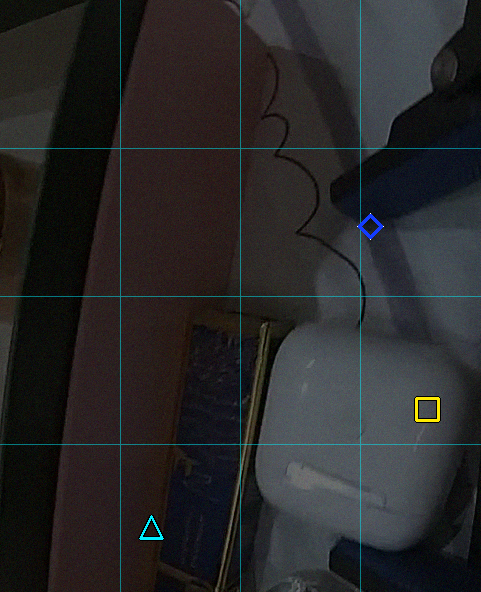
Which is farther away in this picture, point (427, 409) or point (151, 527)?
point (151, 527)

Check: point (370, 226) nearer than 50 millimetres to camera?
nope

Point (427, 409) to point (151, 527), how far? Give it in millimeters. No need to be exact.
69 millimetres

